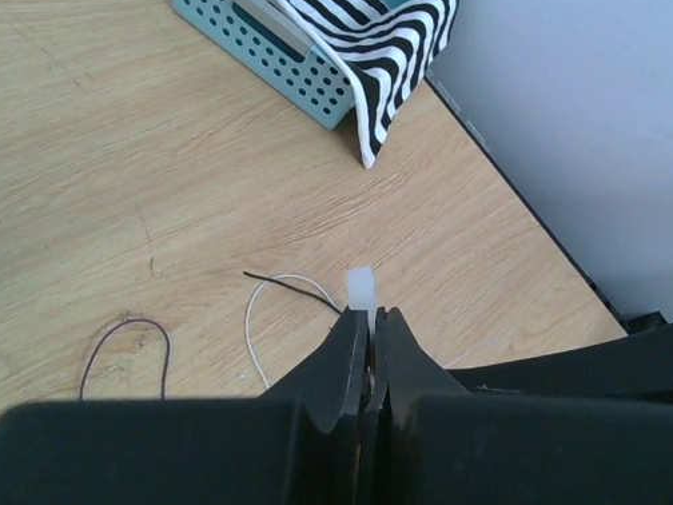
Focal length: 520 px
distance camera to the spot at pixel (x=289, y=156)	49 cm.
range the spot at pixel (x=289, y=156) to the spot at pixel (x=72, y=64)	19 cm.
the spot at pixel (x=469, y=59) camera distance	66 cm.
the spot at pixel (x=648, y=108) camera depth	55 cm.
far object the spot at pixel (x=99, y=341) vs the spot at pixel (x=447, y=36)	The spot at pixel (x=447, y=36).
